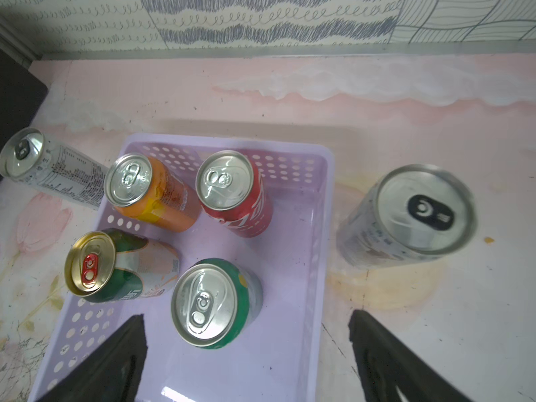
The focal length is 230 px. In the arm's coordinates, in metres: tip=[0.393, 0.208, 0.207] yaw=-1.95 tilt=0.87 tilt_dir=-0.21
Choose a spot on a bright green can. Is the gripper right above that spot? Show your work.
Bright green can: at (119, 265)
Spot straight below the gripper: (279, 306)
Error right in the image ≈ -0.135 m
Error up in the image ≈ 0.033 m
Image right, in the arm's axes = (cos(yaw), sin(yaw)) = (cos(-1.95), sin(-1.95)) = (-0.370, -0.929)
Image up, in the arm's axes = (-sin(yaw), cos(yaw)) = (0.929, -0.370)
Move = error right × image right + error up × image up = -0.135 × (-0.370, -0.929) + 0.033 × (0.929, -0.370) = (0.081, 0.113) m
Target = tip + move = (0.393, 0.208) + (0.081, 0.113) = (0.474, 0.321) m
Length of the move = √(0.081² + 0.113²) = 0.139 m
Lined up (within 0.02 m)? 0.139 ≥ 0.02, so no
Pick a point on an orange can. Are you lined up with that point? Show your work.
Orange can: at (145, 191)
Spot straight below the gripper: (279, 306)
Error right in the image ≈ -0.115 m
Error up in the image ≈ 0.097 m
Image right, in the arm's axes = (cos(yaw), sin(yaw)) = (cos(-1.95), sin(-1.95)) = (-0.370, -0.929)
Image up, in the arm's axes = (-sin(yaw), cos(yaw)) = (0.929, -0.370)
Move = error right × image right + error up × image up = -0.115 × (-0.370, -0.929) + 0.097 × (0.929, -0.370) = (0.133, 0.071) m
Target = tip + move = (0.393, 0.208) + (0.133, 0.071) = (0.526, 0.279) m
Length of the move = √(0.133² + 0.071²) = 0.151 m
Lined up (within 0.02 m)? 0.151 ≥ 0.02, so no
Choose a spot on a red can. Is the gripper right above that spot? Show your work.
Red can: at (230, 189)
Spot straight below the gripper: (279, 306)
Error right in the image ≈ -0.031 m
Error up in the image ≈ 0.093 m
Image right, in the arm's axes = (cos(yaw), sin(yaw)) = (cos(-1.95), sin(-1.95)) = (-0.370, -0.929)
Image up, in the arm's axes = (-sin(yaw), cos(yaw)) = (0.929, -0.370)
Move = error right × image right + error up × image up = -0.031 × (-0.370, -0.929) + 0.093 × (0.929, -0.370) = (0.098, -0.006) m
Target = tip + move = (0.393, 0.208) + (0.098, -0.006) = (0.491, 0.202) m
Length of the move = √(0.098² + (-0.006)²) = 0.098 m
Lined up (within 0.02 m)? 0.098 ≥ 0.02, so no
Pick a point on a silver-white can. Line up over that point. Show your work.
Silver-white can: at (411, 222)
Spot straight below the gripper: (279, 306)
Error right in the image ≈ 0.091 m
Error up in the image ≈ 0.049 m
Image right, in the arm's axes = (cos(yaw), sin(yaw)) = (cos(-1.95), sin(-1.95)) = (-0.370, -0.929)
Image up, in the arm's axes = (-sin(yaw), cos(yaw)) = (0.929, -0.370)
Move = error right × image right + error up × image up = 0.091 × (-0.370, -0.929) + 0.049 × (0.929, -0.370) = (0.012, -0.103) m
Target = tip + move = (0.393, 0.208) + (0.012, -0.103) = (0.405, 0.105) m
Length of the move = √(0.012² + (-0.103)²) = 0.104 m
Lined up to begin with (within 0.02 m)? 0.104 ≥ 0.02, so no
